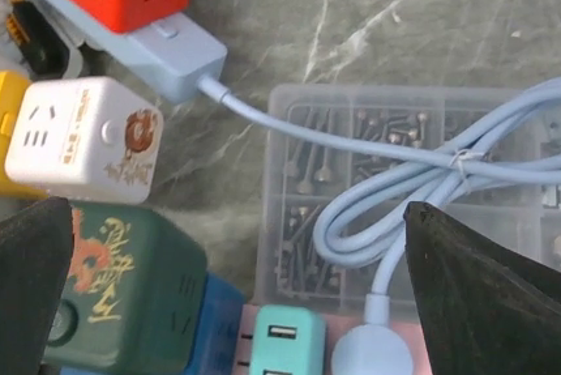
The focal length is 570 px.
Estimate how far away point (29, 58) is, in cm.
40.2
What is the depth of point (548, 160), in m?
0.275
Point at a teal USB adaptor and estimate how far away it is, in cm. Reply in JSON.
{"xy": [290, 328], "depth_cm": 24.0}
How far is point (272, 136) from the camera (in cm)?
37.6
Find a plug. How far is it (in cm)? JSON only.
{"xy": [86, 132], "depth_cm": 27.5}
